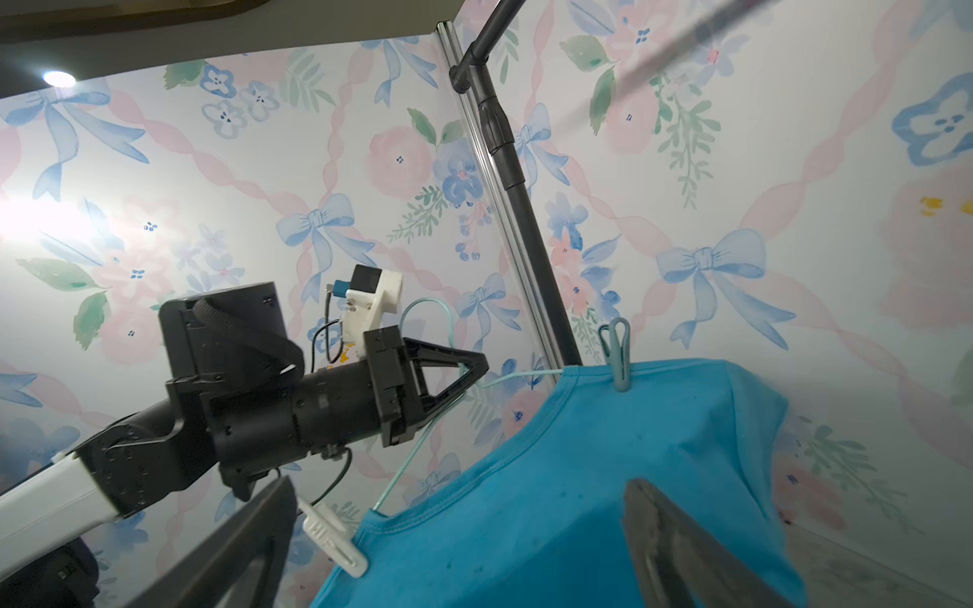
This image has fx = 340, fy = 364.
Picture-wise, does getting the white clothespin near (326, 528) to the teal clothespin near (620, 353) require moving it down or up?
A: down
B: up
B
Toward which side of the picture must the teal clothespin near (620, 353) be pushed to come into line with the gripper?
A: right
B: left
B
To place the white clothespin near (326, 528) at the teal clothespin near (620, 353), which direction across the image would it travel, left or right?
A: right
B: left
A
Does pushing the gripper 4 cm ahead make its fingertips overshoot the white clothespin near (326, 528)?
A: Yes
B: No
B
